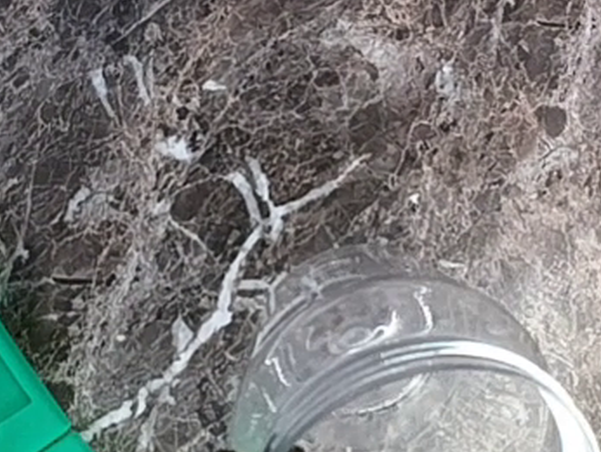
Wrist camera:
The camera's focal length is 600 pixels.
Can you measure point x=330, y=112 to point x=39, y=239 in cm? About 13.2 centimetres
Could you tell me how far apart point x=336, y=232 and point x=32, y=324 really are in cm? About 13.0 centimetres
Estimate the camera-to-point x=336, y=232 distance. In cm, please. About 24.2 centimetres
